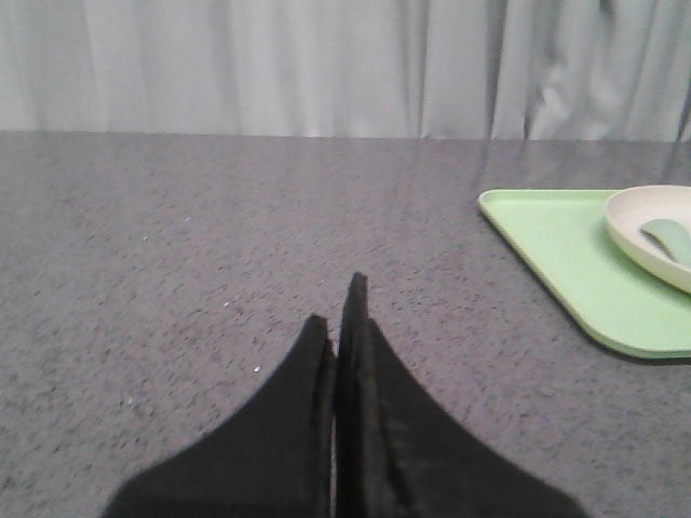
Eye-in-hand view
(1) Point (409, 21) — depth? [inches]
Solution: 28.7 inches
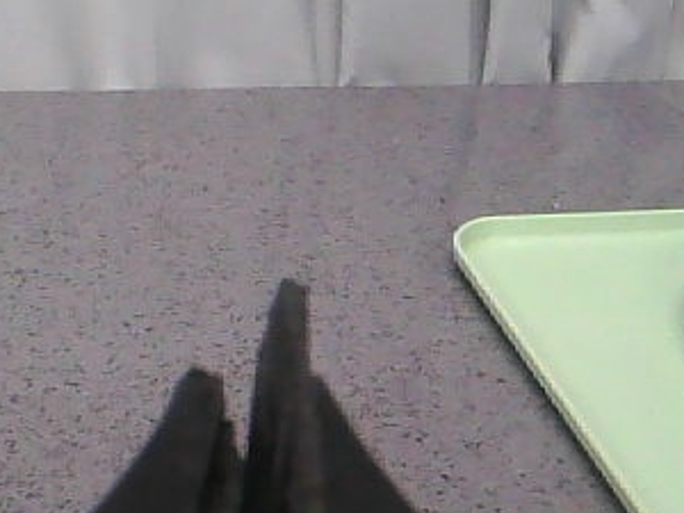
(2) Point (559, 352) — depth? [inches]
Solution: 19.7 inches
